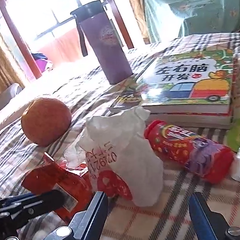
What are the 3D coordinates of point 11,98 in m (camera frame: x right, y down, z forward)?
(-1.391, -0.309, 2.104)

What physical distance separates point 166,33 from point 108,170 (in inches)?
70.75

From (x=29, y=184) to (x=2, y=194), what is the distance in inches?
6.51

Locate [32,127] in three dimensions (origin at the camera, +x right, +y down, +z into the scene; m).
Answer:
(-0.156, 0.009, 0.306)

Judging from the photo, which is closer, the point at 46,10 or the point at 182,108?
the point at 182,108

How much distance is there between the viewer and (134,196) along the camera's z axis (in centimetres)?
13.8

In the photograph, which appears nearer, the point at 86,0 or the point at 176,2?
the point at 176,2

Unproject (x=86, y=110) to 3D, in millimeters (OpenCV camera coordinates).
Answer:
(-64, -19, 351)

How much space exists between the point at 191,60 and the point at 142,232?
0.888 ft

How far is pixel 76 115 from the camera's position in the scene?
0.362 metres

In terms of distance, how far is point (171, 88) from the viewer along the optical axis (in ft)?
0.791

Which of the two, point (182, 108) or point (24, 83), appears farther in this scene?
point (24, 83)

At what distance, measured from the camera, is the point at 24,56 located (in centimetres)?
238.9

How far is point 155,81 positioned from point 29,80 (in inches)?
104.30

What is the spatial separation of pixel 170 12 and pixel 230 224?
1.737 m

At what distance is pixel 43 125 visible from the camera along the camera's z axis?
0.305 meters

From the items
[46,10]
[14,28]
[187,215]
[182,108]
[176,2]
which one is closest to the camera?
[187,215]

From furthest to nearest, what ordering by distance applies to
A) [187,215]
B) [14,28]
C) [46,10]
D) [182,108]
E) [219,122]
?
[46,10] → [14,28] → [182,108] → [219,122] → [187,215]

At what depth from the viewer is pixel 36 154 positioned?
318mm

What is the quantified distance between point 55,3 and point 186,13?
3.065 meters

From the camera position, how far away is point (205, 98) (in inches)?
7.52

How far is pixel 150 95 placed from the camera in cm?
24.7

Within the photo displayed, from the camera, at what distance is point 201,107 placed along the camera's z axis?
18.7 cm
